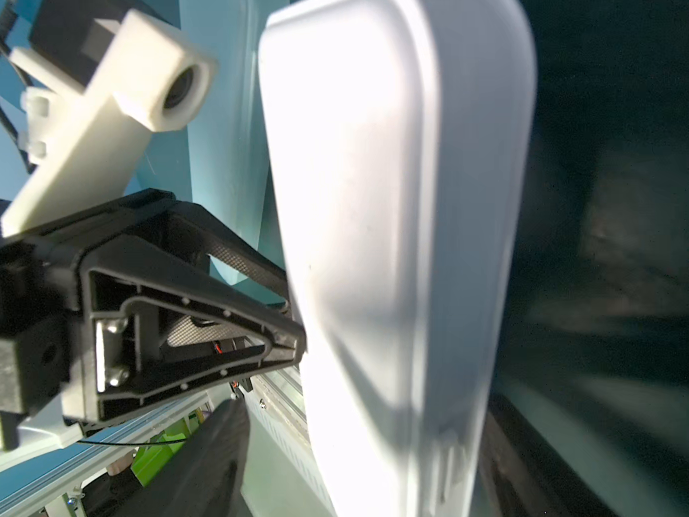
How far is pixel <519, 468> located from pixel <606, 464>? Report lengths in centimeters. I get 3.2 cm.
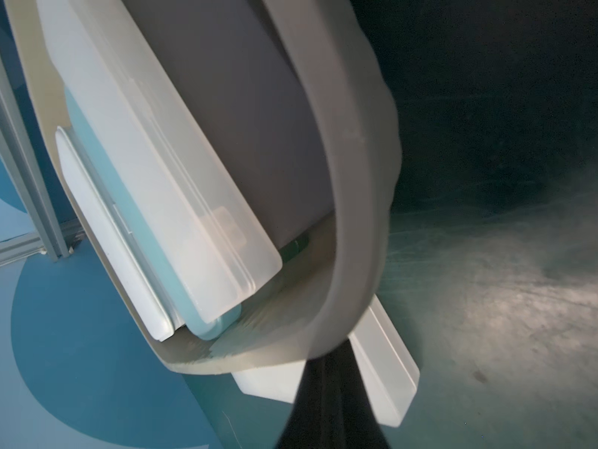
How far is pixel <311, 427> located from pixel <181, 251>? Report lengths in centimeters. I get 8.6 cm.
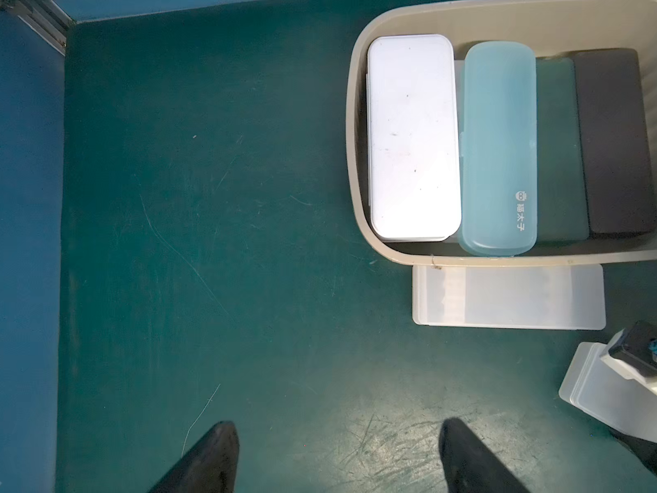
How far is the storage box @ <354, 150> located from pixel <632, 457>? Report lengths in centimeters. I get 42.0 cm.
